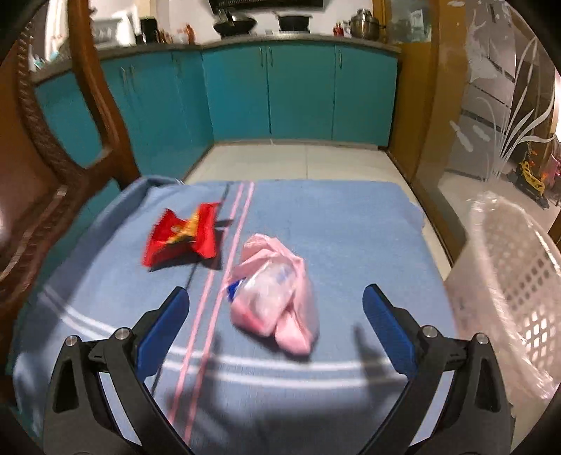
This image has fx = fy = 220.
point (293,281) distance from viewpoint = 12 centimeters
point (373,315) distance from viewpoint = 9 centimeters
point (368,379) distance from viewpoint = 11 centimeters
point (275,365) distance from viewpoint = 13 centimeters
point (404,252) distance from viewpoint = 19 centimeters
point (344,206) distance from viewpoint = 25 centimeters
